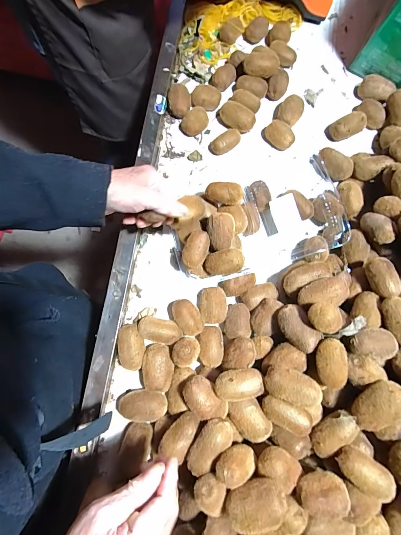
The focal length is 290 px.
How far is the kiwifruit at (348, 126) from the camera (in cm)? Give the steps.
Opposite edges: (327, 137), (366, 116)
Real size ≈ 8.8 cm
Size in pixels = sqrt((366 - 327)^2 + (137 - 116)^2) = 44 px
Depth = focal length * real size / size in pixels = 290 * 8.8 / 44 = 58.0 cm
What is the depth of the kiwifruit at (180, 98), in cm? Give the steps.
Opposite edges: (179, 83), (179, 119)
Real size ≈ 7.0 cm
Size in pixels = 119 - 83 = 36 px
Depth = focal length * real size / size in pixels = 290 * 7.0 / 36 = 56.4 cm
